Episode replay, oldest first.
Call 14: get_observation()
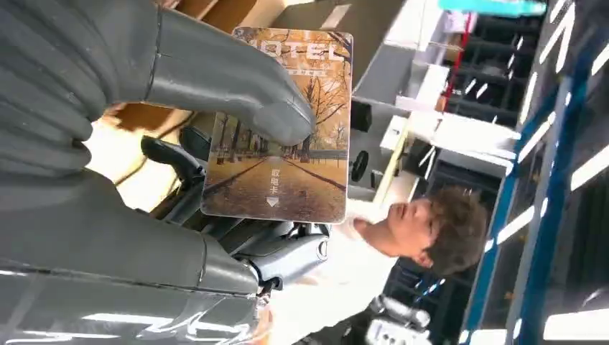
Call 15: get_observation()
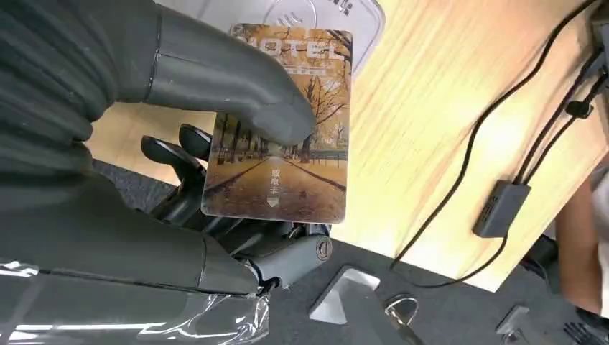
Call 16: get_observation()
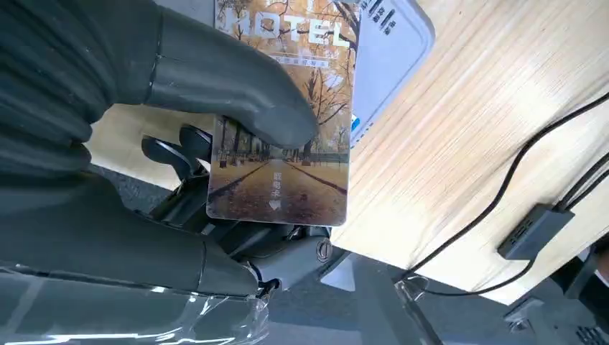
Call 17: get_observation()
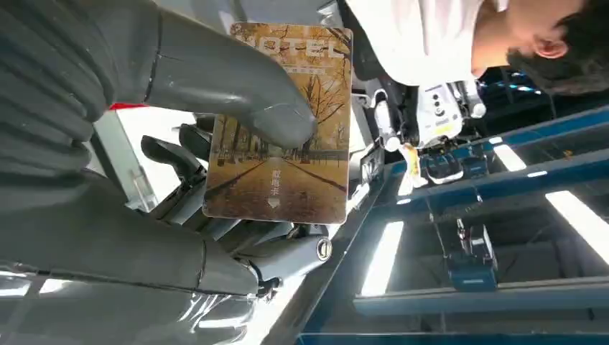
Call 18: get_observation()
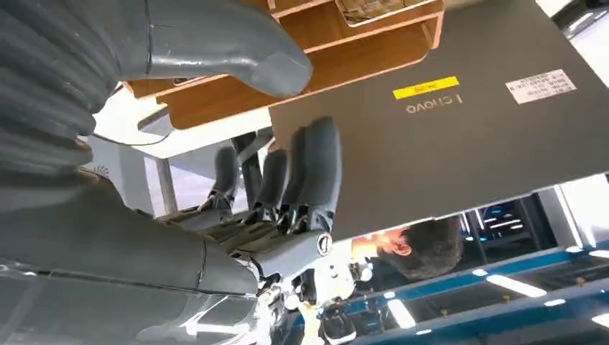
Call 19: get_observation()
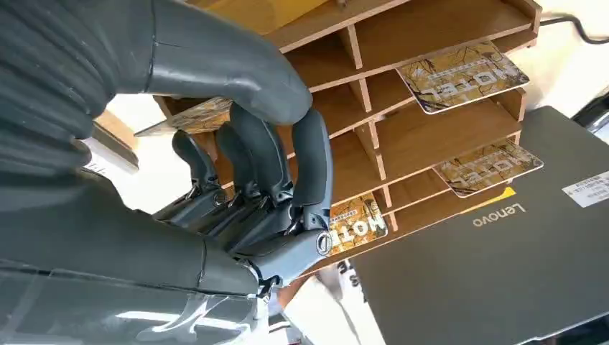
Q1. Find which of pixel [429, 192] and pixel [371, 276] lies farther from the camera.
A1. pixel [371, 276]

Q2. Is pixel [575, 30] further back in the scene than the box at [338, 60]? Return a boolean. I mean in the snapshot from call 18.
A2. true

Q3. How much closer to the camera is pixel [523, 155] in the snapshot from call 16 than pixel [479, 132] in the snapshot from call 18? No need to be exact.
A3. 49 mm

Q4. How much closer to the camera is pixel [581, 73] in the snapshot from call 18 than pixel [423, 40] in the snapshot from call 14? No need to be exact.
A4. 415 mm

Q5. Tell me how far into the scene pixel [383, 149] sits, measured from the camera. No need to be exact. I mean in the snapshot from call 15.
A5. 265 mm

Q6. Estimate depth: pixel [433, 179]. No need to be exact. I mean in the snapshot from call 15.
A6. 310 mm

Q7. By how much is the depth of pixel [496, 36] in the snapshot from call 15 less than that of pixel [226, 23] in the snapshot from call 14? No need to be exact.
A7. 65 mm

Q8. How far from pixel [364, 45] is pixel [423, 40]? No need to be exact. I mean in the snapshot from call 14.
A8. 399 mm

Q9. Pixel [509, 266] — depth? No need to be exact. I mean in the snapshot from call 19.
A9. 313 mm

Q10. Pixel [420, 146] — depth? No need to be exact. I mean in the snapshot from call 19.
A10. 212 mm

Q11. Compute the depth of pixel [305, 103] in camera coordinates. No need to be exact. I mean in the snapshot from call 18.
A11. 350 mm

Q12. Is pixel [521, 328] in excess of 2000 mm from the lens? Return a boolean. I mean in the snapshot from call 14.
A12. true

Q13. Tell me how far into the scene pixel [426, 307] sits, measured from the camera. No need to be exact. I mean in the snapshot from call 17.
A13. 2258 mm

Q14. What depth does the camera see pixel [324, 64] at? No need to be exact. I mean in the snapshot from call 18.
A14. 216 mm

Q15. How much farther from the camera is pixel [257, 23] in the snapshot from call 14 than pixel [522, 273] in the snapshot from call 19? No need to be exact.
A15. 246 mm

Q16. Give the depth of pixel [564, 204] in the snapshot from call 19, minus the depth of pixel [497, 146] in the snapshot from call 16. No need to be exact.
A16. 89 mm

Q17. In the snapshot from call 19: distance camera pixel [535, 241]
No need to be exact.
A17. 323 mm

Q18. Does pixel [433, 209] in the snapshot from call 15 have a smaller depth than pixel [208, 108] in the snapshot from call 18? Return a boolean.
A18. false

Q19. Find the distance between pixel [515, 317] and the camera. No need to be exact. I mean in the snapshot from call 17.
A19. 2069 mm

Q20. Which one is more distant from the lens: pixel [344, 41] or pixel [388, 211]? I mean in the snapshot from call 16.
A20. pixel [388, 211]

